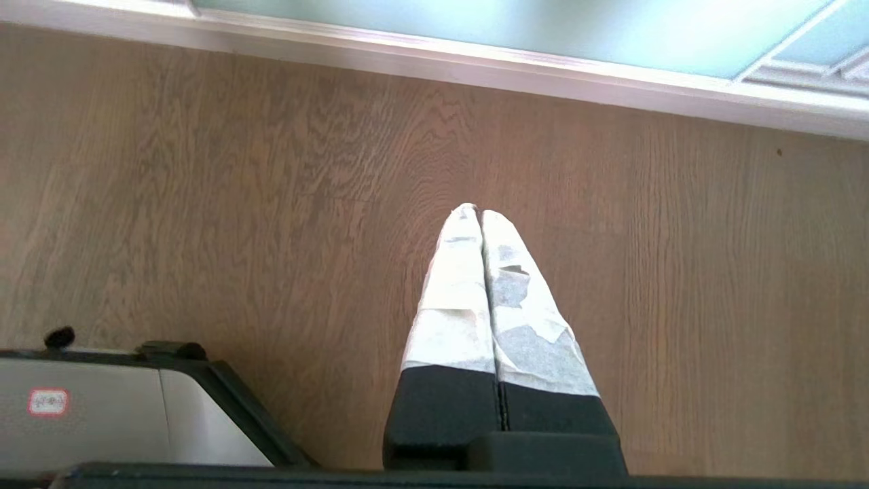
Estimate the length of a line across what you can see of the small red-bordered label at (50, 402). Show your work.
Physical size ≈ 3.4 cm
Edges: (28, 402), (68, 402)
Apparent size = 68 − 28 = 40 px
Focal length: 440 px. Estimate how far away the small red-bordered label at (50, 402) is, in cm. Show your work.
Depth = focal length × physical size ÷ apparent size = 440 × 3.4 ÷ 40 = 37.4 cm
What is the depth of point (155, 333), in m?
0.65
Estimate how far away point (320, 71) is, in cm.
73.3
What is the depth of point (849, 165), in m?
0.75
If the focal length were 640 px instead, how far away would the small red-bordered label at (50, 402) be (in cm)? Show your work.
Depth = focal length × physical size ÷ apparent size = 640 × 3.4 ÷ 40 = 54.4 cm
